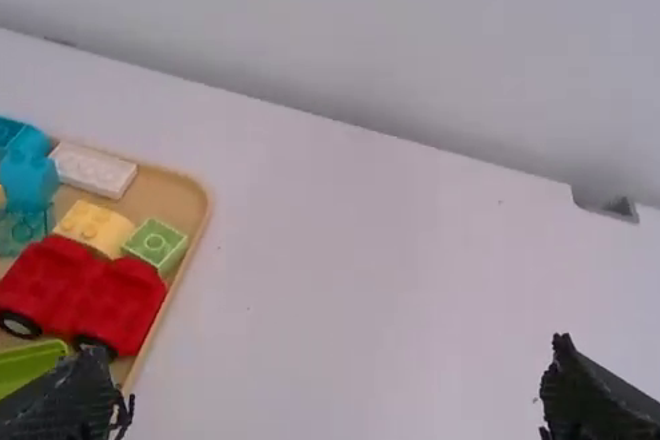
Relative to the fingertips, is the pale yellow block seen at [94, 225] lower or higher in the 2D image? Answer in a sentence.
In the 2D image, the pale yellow block seen at [94, 225] appears higher than the fingertips.
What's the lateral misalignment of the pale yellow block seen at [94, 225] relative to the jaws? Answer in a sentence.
To line the gripper up with the pale yellow block seen at [94, 225], it needs to move 15.8 cm to the left.
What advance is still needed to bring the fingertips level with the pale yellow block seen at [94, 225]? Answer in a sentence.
Along the gripper's pointing direction, the pale yellow block seen at [94, 225] lies ahead of the fingertips by 24.2 cm.
